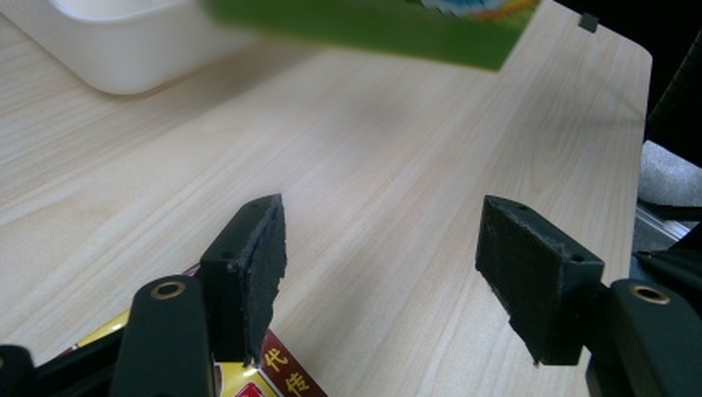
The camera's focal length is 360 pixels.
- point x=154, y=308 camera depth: 6.1 centimeters
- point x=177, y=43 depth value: 19.2 centimeters
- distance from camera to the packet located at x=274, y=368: 12.0 centimeters
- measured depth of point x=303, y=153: 21.1 centimeters
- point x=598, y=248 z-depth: 22.2 centimeters
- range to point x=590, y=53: 38.7 centimeters
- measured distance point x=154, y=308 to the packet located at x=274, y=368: 7.1 centimeters
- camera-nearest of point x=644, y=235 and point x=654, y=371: point x=654, y=371
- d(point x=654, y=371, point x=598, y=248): 20.7 centimeters
